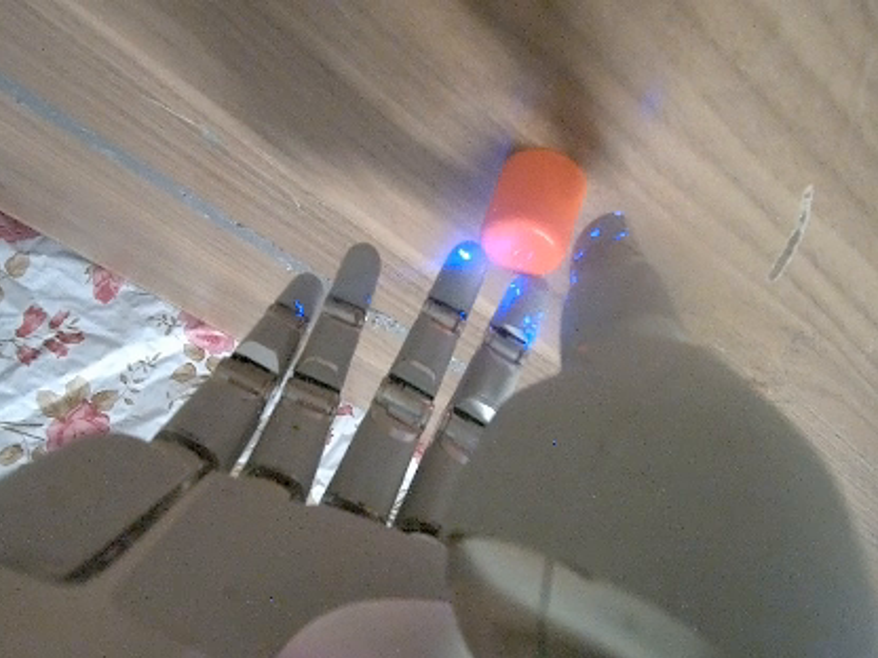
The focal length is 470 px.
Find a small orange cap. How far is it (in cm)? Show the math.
Pixel: (532, 205)
Edge pixels: (493, 198), (573, 225)
Size in pixels = √((573 - 493)² + (225 - 198)²) = 84 px
True size ≈ 2.3 cm
Distance = focal length × true size / size in pixels = 470 × 2.3 / 84 = 12.9 cm
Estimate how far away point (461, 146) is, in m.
0.15
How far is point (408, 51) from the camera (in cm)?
13.1
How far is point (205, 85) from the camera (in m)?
0.17
